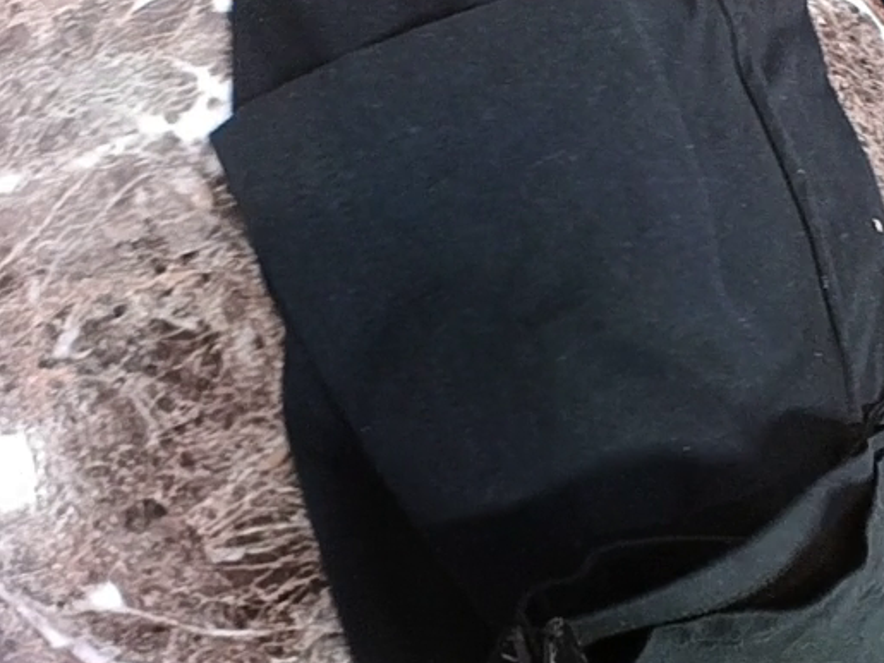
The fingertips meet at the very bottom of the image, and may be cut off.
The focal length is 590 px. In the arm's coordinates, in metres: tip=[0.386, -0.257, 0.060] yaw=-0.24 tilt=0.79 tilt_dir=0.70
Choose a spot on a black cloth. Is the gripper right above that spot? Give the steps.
Black cloth: pixel (551, 181)
Going straight down, the gripper lands at: (457, 606)
Error right in the image ≈ 0.016 m
Error up in the image ≈ 0.095 m
Image right, in the arm's axes = (cos(yaw), sin(yaw)) = (cos(-0.24), sin(-0.24)) = (0.971, -0.238)
Image up, in the arm's axes = (-sin(yaw), cos(yaw)) = (0.238, 0.971)
Move = error right × image right + error up × image up = 0.016 × (0.971, -0.238) + 0.095 × (0.238, 0.971) = (0.038, 0.088) m
Target = tip + move = (0.386, -0.257) + (0.038, 0.088) = (0.424, -0.169) m
Length of the move = √(0.038² + 0.088²) = 0.096 m
Lined up (within 0.02 m)? 0.096 ≥ 0.02, so no
